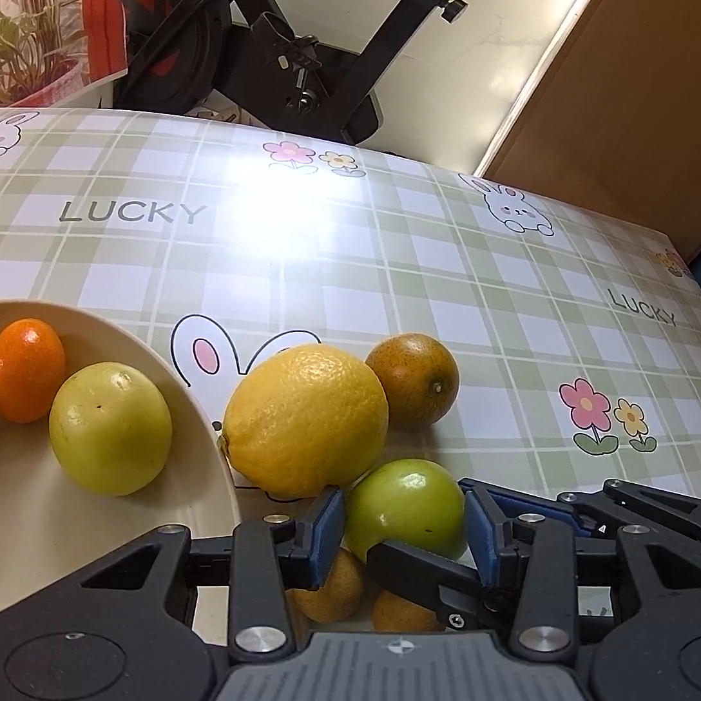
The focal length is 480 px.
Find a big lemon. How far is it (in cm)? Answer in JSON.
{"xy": [306, 419], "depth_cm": 15.3}
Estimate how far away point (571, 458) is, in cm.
25.5
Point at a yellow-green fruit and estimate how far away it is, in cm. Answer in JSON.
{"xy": [109, 429], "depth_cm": 13.0}
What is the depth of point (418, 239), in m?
0.318
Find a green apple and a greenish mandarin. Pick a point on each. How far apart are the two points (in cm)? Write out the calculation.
Green apple: pixel (406, 506), depth ≈ 15.1 cm
Greenish mandarin: pixel (415, 381), depth ≈ 19.7 cm
Difference in the image plane ≈ 4.1 cm
Depth difference = 19.7 - 15.1 = 4.6 cm
Straight-line distance = √(difference in the image plane² + depth difference²) = √(4.1² + 4.6²) = 6.2 cm
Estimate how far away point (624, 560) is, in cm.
8.1
